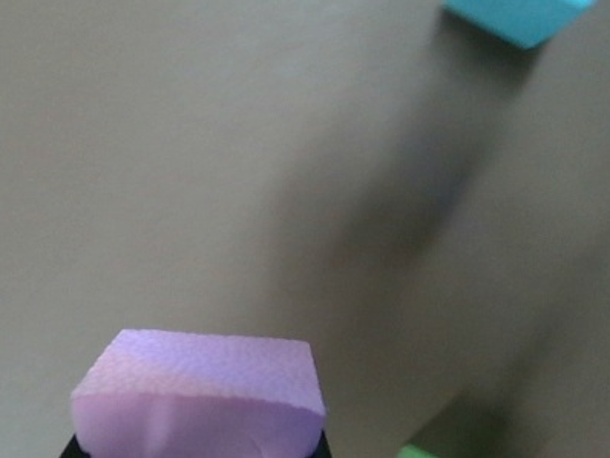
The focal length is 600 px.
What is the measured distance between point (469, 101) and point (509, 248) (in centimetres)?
9.1

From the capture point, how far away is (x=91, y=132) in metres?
0.340

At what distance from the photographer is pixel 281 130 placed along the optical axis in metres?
0.354

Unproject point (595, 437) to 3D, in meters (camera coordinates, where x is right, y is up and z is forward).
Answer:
(0.174, -0.126, 0.374)

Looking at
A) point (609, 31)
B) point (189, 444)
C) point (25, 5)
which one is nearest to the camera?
point (189, 444)

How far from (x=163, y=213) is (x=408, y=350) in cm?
16.7

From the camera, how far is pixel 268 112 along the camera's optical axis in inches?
13.93

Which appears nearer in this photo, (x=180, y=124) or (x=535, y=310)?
(x=180, y=124)

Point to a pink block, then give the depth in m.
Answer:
[198, 451], 0.131 m

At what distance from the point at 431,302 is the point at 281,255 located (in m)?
0.094

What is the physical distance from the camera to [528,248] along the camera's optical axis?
371 millimetres

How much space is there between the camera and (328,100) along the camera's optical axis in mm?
359

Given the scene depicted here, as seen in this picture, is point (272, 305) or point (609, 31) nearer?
point (272, 305)

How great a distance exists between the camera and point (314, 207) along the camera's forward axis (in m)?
0.356

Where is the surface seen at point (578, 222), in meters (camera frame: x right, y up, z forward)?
(0.163, 0.003, 0.376)

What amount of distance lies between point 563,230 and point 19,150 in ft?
1.075

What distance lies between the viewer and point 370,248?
1.178 feet

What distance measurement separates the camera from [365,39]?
362 mm
